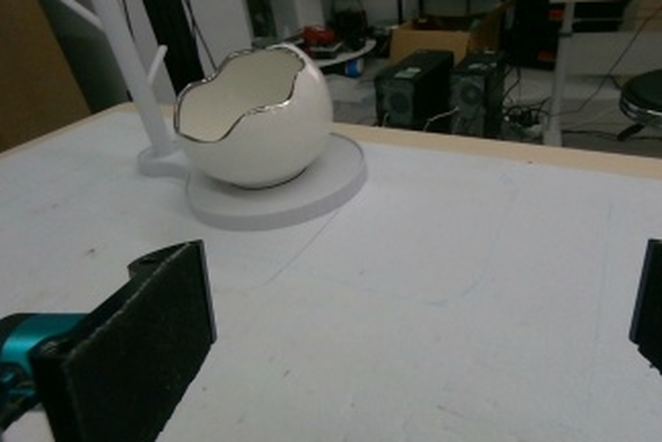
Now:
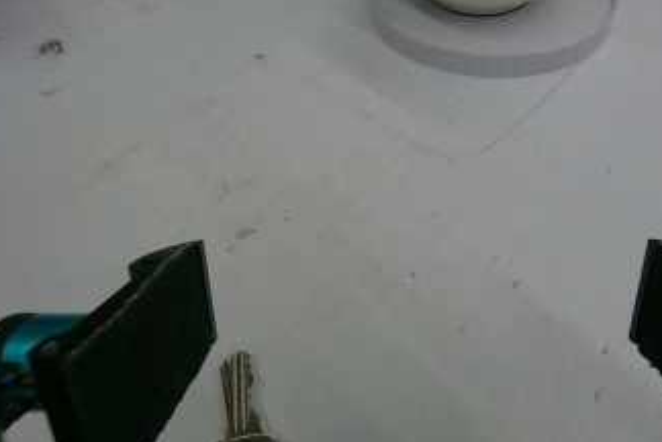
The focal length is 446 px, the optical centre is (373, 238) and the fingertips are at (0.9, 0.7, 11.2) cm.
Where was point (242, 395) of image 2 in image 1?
out of view
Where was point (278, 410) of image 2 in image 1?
out of view
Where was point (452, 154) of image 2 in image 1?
[244, 290]
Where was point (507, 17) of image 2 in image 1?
[288, 184]
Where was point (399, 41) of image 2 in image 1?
[206, 218]
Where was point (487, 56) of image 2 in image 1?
[271, 213]
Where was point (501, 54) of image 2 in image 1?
[281, 210]
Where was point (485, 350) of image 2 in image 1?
[258, 431]
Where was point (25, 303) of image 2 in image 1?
out of view
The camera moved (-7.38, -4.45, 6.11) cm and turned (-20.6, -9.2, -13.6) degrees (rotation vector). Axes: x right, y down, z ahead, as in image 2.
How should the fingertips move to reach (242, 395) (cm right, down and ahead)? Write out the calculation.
Match in image 1: out of view, so can't triangulate
Estimated depth ≈ 16.5 cm
Right of the camera = (x - centre x) · depth / focal length = (242 - 373) · 16.5 / 446 = -4.8 cm
Down from the camera = (y - centre y) · depth / focal length = (395 - 238) · 16.5 / 446 = 5.8 cm
Offset = (right, down, depth) - fingertips = (-4.8, 5.8, 16.5) - (0.9, 0.7, 11.2) = (-5.7, 5.1, 5.3) cm
Between the fingers? no
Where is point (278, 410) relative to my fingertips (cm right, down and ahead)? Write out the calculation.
Match in image 1: out of view, so can't triangulate
Estimated depth ≈ 16.7 cm
Right of the camera = (x - centre x) · depth / focal length = (278 - 373) · 16.7 / 446 = -3.6 cm
Down from the camera = (y - centre y) · depth / focal length = (410 - 238) · 16.7 / 446 = 6.4 cm
Offset = (right, down, depth) - fingertips = (-3.6, 6.4, 16.7) - (0.9, 0.7, 11.2) = (-4.5, 5.7, 5.5) cm
Between the fingers? no
